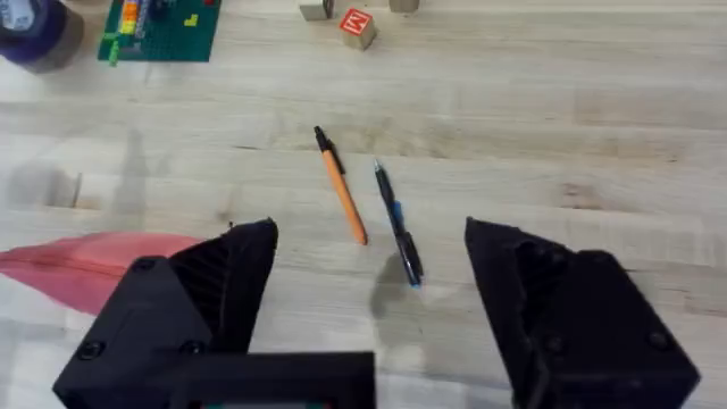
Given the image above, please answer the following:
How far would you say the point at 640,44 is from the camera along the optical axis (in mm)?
448

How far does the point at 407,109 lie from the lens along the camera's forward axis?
47.1 centimetres

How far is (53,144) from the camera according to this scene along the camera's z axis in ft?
1.757

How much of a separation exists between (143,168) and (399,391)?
0.391 metres

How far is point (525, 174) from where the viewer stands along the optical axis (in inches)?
17.10

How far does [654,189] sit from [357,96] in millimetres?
325

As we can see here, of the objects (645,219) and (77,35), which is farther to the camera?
(77,35)

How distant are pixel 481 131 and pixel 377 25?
7.21 inches

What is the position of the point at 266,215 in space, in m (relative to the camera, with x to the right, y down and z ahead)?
(-0.115, 0.019, 0.468)

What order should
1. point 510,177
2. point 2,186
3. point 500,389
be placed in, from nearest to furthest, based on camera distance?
point 500,389
point 510,177
point 2,186

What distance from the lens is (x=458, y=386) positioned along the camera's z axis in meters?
0.398

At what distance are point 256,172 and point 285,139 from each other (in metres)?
0.051

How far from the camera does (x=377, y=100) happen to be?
48.0 cm

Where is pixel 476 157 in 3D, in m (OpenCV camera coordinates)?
(0.116, -0.044, 0.447)

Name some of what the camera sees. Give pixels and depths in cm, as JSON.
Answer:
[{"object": "purple roll", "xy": [38, 24], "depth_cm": 51.7}, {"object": "orange pen", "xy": [344, 198], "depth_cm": 45.1}]

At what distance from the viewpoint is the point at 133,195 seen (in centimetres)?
50.0

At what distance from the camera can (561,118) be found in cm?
44.2

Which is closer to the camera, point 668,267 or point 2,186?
point 668,267
